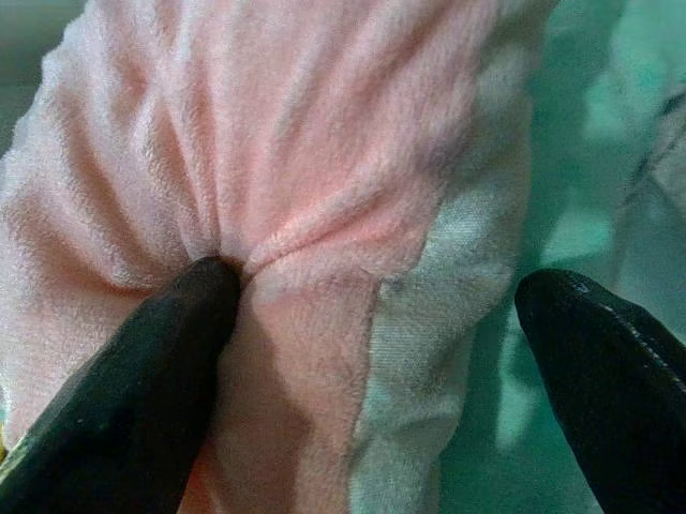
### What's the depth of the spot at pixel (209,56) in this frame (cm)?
Approx. 8.6 cm.

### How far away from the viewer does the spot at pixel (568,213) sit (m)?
Approx. 0.130 m.

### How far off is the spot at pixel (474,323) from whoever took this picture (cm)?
Approx. 8.8 cm.

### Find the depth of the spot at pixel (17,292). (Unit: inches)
Approx. 3.6 in.

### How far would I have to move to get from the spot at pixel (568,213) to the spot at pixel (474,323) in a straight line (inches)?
Approx. 2.5 in.

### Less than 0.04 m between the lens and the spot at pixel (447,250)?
Nope.

